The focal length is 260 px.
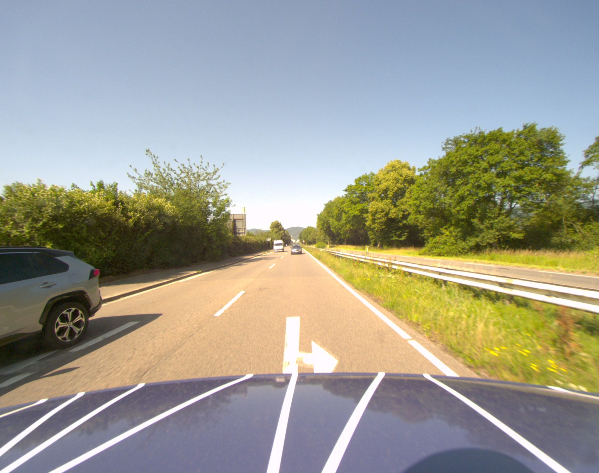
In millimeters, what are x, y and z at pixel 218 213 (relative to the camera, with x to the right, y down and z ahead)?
(-8253, -2260, 25916)

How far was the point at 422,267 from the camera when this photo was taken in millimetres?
25719

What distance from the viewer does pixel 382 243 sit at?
162 feet

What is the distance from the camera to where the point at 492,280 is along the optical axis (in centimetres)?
1521

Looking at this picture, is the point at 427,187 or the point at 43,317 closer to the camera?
the point at 43,317

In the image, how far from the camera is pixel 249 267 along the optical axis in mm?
19284

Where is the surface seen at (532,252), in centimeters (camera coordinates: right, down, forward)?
(2577, 188, 2879)

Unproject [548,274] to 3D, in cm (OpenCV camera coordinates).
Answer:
(1608, 249, 1681)

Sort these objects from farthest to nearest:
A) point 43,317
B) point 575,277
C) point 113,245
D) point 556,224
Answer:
point 556,224, point 575,277, point 113,245, point 43,317

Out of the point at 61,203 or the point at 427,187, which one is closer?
the point at 61,203

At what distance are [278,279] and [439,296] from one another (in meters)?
7.29

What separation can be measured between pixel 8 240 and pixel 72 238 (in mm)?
1660

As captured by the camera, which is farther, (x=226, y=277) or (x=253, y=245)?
(x=253, y=245)

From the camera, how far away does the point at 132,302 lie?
8397mm

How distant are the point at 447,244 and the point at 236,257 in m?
24.6

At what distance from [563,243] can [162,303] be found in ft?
115

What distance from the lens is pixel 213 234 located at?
23940 millimetres

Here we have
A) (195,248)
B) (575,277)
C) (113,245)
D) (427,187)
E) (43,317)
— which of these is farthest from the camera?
(427,187)

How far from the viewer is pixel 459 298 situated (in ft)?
19.9

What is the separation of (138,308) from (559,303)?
13488mm

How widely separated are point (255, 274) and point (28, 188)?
1008 cm

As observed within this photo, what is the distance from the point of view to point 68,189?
12509 millimetres

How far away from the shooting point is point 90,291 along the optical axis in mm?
4574
